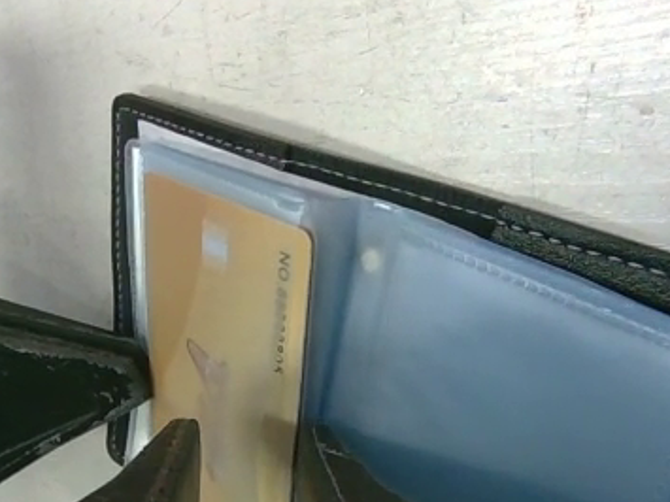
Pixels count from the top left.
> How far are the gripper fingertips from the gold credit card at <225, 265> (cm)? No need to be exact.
3 cm.
